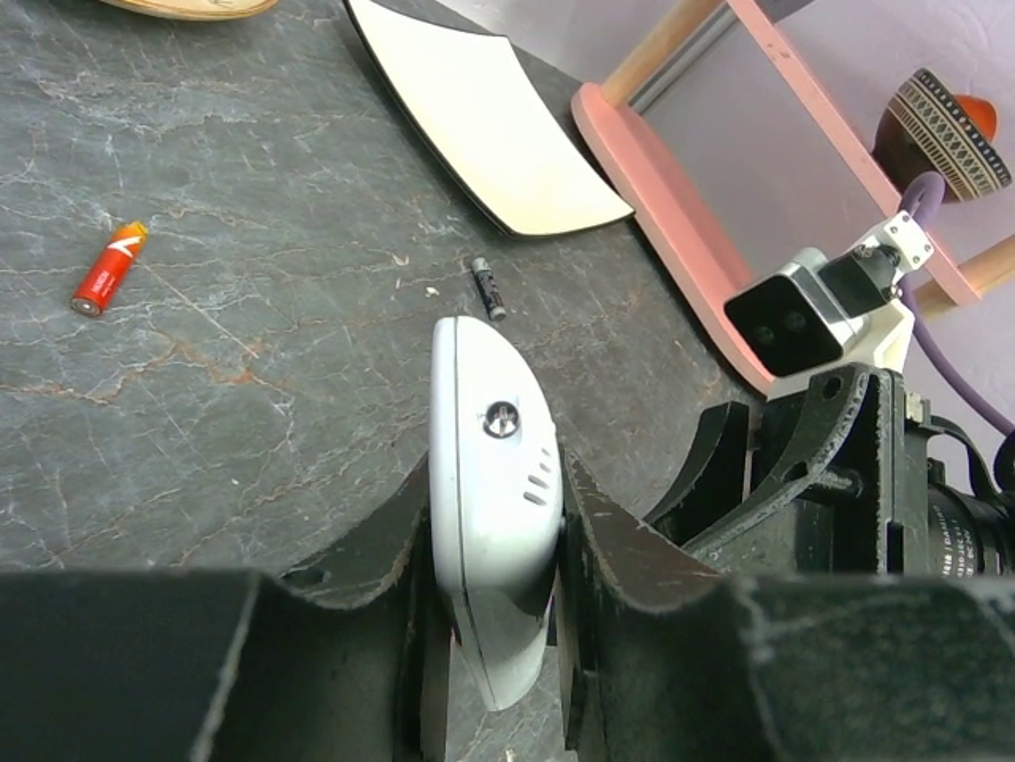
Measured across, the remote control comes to 0.8 inches.
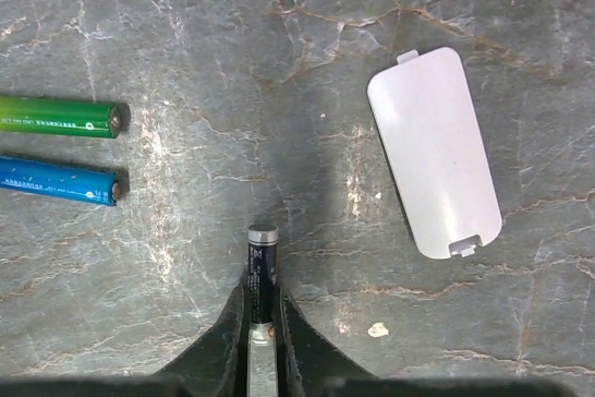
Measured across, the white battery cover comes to 1.1 inches.
